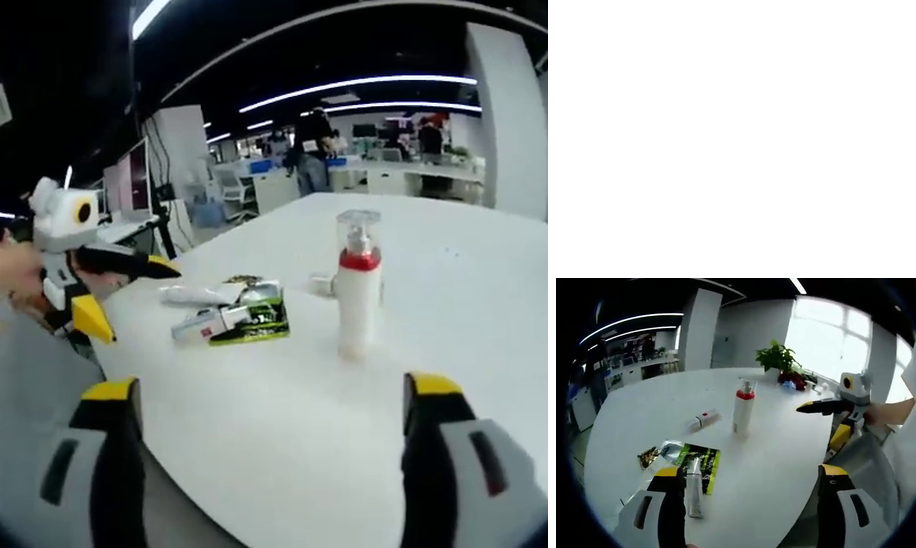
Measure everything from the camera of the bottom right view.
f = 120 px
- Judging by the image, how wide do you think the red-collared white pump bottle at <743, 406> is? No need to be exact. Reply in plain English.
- Something like 43 mm.
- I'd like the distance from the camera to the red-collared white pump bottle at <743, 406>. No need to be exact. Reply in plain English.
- Approximately 280 mm.
